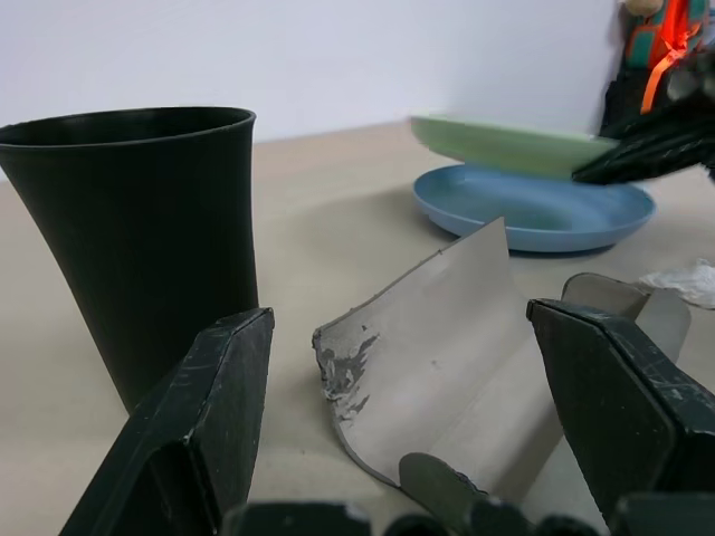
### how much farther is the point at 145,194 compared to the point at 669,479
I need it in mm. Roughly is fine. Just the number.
68

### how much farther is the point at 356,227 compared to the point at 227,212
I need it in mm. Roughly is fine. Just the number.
213

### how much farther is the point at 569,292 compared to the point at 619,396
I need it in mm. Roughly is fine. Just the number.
164

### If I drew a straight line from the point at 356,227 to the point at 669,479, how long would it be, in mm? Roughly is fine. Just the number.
315

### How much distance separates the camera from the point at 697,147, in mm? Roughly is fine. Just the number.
223

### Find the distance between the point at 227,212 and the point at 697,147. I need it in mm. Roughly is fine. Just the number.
235

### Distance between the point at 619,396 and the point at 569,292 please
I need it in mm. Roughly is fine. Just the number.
179

